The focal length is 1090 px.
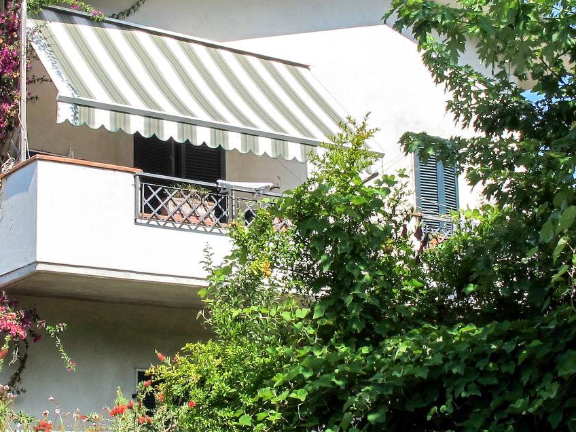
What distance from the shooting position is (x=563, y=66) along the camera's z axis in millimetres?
7149

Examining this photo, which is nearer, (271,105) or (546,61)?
(546,61)

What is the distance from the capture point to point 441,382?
283 inches

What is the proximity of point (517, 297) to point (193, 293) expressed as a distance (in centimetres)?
784

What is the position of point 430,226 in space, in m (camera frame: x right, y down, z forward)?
(2.15, 0.15, 16.52)

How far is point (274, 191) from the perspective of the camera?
629 inches

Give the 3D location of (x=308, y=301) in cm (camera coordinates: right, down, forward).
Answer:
(16, 71, 903)

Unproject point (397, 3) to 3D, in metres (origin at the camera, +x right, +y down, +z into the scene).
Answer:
(0.69, -1.35, 6.86)

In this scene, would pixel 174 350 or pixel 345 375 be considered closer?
pixel 345 375

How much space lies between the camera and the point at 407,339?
732 cm

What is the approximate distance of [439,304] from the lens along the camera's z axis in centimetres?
827

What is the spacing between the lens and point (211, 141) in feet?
47.4

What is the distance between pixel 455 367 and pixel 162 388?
4.60 metres

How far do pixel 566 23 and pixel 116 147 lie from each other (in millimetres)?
11008

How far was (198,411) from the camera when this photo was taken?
9858 millimetres

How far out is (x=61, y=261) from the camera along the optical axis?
1336cm

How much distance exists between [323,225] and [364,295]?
2.16ft

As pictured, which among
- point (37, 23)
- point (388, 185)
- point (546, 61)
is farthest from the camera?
point (37, 23)

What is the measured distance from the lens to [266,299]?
989 centimetres

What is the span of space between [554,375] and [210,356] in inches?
172

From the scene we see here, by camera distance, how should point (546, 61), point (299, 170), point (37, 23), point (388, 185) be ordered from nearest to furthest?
point (546, 61)
point (388, 185)
point (37, 23)
point (299, 170)

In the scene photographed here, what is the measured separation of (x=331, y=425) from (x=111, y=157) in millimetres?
8992
